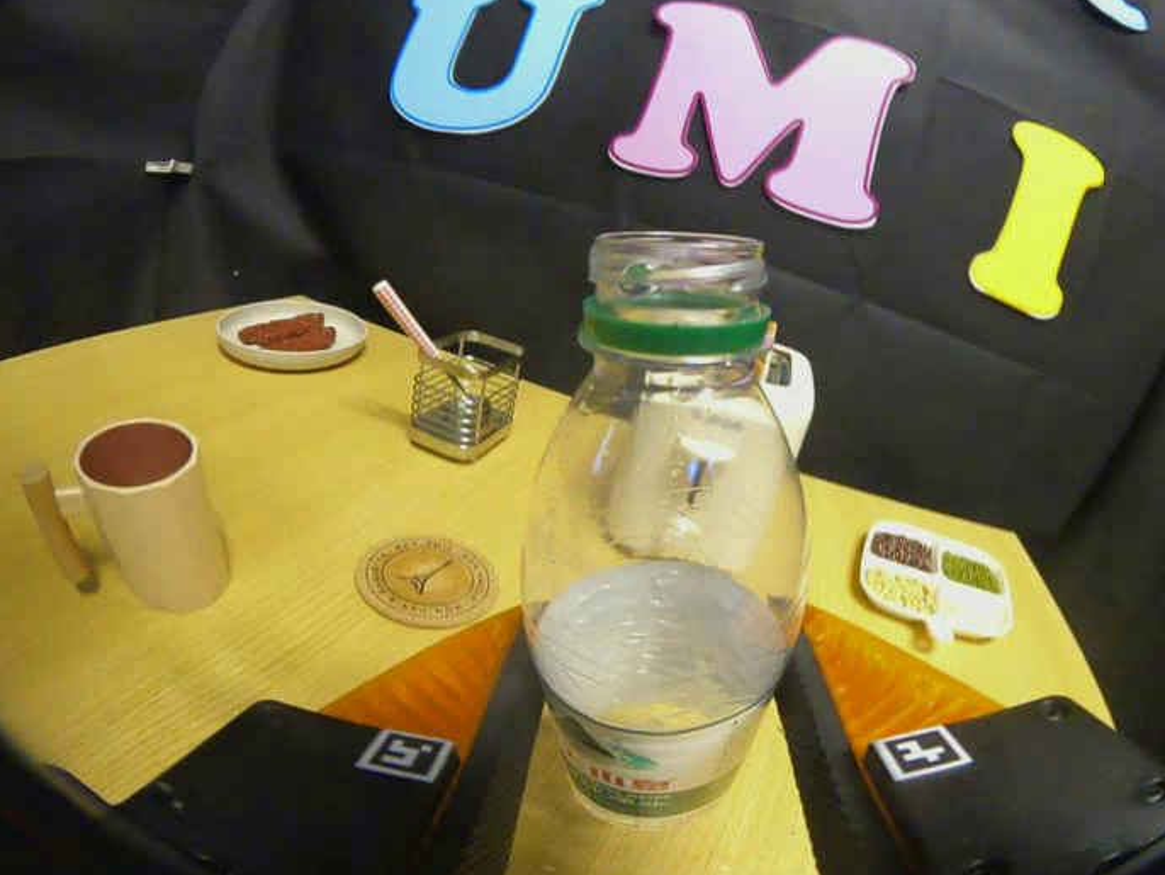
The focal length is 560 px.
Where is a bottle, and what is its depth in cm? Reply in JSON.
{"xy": [669, 520], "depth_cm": 9.3}
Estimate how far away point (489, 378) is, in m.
0.478
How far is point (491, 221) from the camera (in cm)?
71.9
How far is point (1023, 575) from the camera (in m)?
0.481
